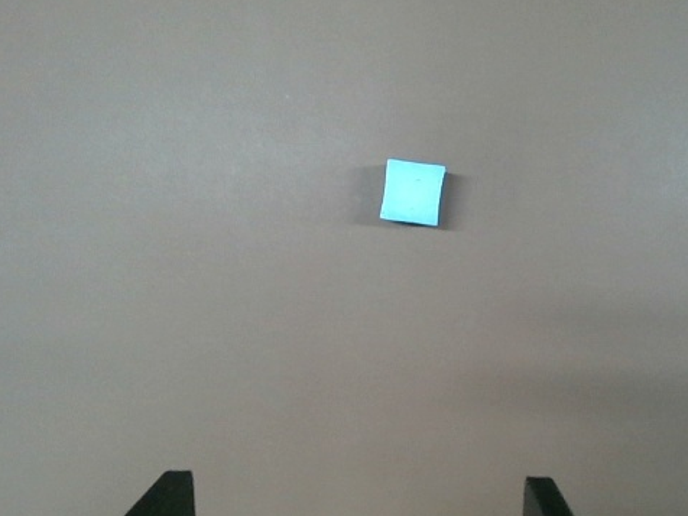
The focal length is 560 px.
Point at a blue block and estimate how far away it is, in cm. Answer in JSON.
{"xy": [414, 182], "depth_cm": 57.7}
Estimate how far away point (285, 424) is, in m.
0.678
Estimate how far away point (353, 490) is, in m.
0.687
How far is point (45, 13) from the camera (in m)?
0.622
